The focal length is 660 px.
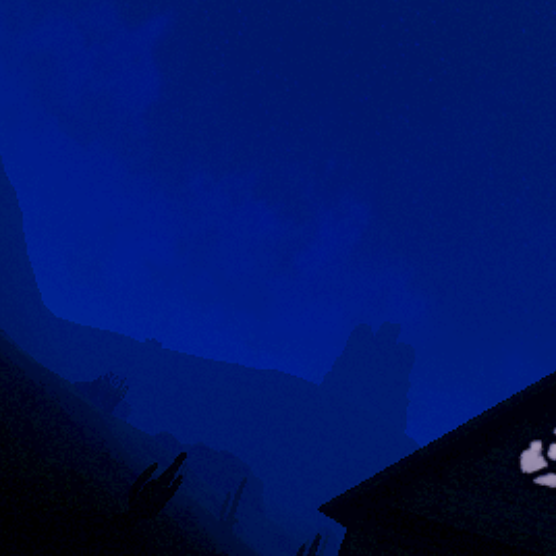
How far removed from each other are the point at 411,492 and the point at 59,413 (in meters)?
27.4

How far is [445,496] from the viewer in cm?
1760

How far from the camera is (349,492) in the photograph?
18.2m

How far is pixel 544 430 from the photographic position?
1715 centimetres

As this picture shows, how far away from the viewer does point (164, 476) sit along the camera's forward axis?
17.9m

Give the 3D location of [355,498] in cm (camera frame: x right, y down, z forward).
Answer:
(206, 610, 1830)

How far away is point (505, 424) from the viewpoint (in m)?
17.6

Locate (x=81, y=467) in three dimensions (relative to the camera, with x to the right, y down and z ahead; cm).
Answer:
(-889, 860, 2892)

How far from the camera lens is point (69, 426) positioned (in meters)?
39.8

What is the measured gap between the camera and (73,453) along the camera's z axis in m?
29.9

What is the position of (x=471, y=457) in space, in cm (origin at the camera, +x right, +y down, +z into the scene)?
(499, 474, 1781)

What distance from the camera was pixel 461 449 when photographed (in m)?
17.9

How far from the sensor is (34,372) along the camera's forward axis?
5332 centimetres
